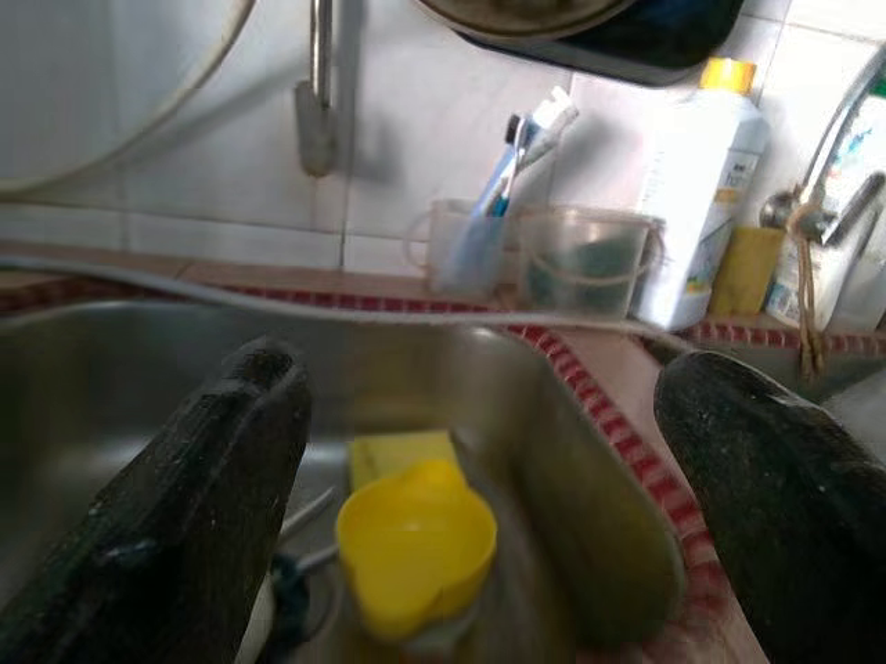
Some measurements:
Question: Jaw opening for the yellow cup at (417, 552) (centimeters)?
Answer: Approximately 10.4cm

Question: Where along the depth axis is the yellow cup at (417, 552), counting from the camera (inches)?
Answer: Approximately 14.3in

